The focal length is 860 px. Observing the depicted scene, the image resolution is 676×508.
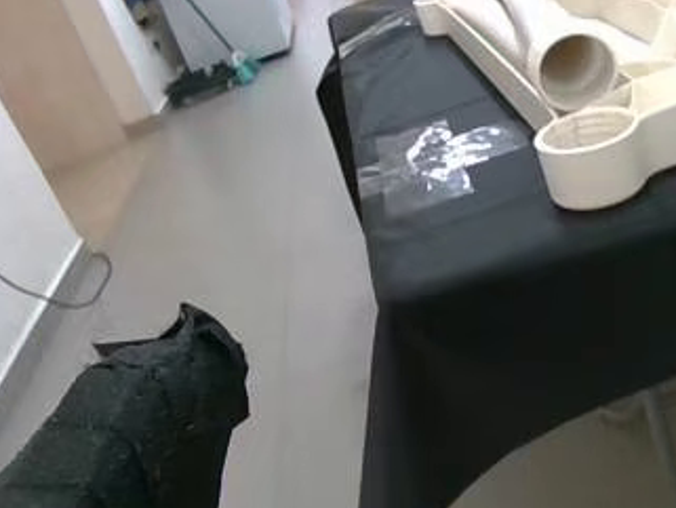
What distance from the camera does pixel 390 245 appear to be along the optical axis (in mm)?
494

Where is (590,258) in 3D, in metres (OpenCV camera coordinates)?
(0.130, 0.003, 0.426)

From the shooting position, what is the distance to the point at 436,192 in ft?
1.764

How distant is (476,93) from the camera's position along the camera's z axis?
686mm

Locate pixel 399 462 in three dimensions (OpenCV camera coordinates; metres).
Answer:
(0.033, 0.108, 0.441)

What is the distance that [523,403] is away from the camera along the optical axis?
1.498ft

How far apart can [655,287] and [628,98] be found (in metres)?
0.116

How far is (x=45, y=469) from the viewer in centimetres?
7.3

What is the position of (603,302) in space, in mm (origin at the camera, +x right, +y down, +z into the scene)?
(139, 26, 434)

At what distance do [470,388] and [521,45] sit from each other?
0.842ft

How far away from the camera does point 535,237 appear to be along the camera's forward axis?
443 mm

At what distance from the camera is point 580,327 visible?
0.440 meters

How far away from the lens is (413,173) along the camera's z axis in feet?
1.906

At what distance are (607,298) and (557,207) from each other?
0.199 ft

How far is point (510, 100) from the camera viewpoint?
0.620 meters
